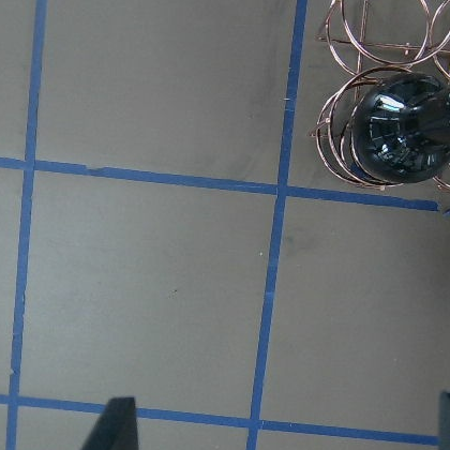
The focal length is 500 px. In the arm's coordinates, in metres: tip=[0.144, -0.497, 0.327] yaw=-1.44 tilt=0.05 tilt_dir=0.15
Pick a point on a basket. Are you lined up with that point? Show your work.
Basket: at (374, 30)
Spot straight below the gripper: (261, 265)
Gap right in the image ≈ 0.111 m
Gap up in the image ≈ 0.223 m
Image right, in the arm's axes = (cos(yaw), sin(yaw)) = (cos(-1.44), sin(-1.44)) = (0.130, -0.991)
Image up, in the arm's axes = (-sin(yaw), cos(yaw)) = (0.991, 0.130)
Move = gap right * image right + gap up * image up = 0.111 * (0.130, -0.991) + 0.223 * (0.991, 0.130) = (0.235, -0.081) m
Goal = tip + move = (0.144, -0.497) + (0.235, -0.081) = (0.379, -0.578) m
Length of the move = sqrt(0.235^2 + (-0.081)^2) = 0.249 m
Lined up (within 0.02 m)? 0.249 >= 0.02, so no
